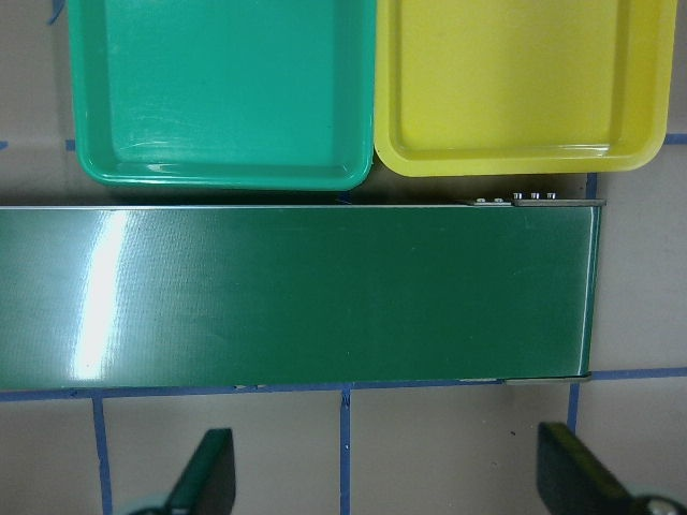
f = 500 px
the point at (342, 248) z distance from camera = 40 centimeters
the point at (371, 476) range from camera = 52 centimeters
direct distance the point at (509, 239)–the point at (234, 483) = 32 centimeters
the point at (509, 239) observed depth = 41 centimeters
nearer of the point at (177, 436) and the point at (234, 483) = the point at (234, 483)
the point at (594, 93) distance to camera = 46 centimeters
